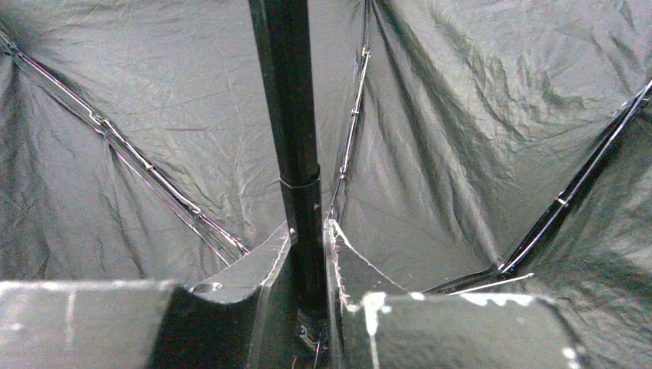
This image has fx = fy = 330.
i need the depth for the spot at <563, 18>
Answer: The spot at <563, 18> sits about 37.4 centimeters away.
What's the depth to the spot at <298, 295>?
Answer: Close to 11.6 centimeters.
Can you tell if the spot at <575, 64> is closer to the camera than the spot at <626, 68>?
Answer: no
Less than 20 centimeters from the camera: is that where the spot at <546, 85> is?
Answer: no
